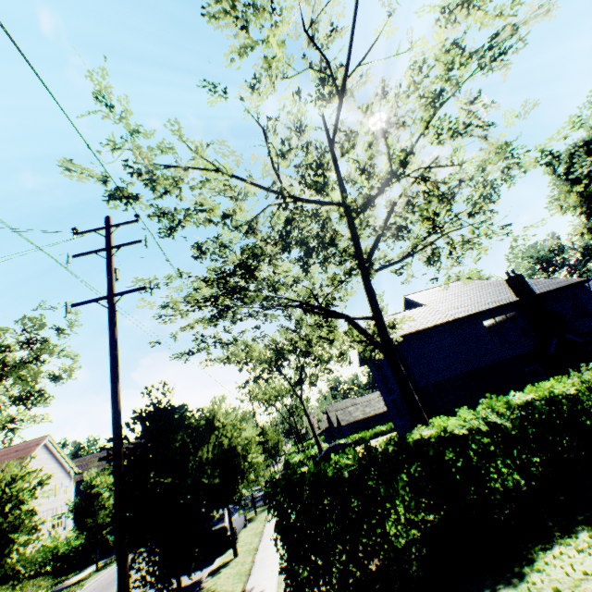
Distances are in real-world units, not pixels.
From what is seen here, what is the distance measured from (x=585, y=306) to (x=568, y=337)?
382 centimetres

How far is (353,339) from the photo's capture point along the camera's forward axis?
1276 cm

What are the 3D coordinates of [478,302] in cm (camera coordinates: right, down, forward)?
(1364, 52, 2209)

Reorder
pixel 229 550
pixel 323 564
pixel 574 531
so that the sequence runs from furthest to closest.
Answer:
1. pixel 229 550
2. pixel 323 564
3. pixel 574 531

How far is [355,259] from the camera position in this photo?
1188 centimetres

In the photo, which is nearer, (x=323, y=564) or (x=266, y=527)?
(x=323, y=564)

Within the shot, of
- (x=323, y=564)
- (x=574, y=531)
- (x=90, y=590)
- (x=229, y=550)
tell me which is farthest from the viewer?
(x=90, y=590)

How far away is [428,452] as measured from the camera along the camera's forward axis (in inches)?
325

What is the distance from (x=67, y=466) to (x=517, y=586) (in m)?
48.8

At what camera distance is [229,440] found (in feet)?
49.8

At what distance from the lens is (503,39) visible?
26.0 feet

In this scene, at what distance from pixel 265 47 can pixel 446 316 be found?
19.4 meters

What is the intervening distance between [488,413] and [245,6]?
41.5 ft

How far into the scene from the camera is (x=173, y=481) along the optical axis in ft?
28.7

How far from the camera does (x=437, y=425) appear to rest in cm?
880

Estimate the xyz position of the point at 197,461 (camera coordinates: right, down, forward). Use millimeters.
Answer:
(-2845, 4768, 8547)

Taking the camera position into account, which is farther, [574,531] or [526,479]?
[526,479]

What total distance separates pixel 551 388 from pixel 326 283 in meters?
9.07

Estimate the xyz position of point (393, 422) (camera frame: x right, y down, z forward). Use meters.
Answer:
(7.19, 9.30, 21.80)

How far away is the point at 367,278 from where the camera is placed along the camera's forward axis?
36.1 ft

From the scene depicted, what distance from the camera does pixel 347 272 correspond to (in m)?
12.9

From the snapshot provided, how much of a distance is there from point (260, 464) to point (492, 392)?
54.5ft

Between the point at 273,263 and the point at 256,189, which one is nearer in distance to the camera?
the point at 256,189
